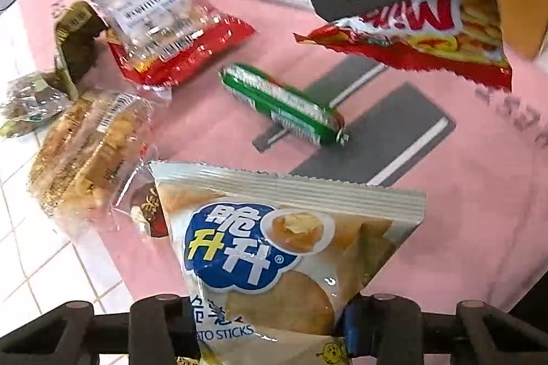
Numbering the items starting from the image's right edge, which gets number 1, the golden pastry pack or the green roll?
The green roll

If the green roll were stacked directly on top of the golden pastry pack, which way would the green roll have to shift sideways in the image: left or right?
Left

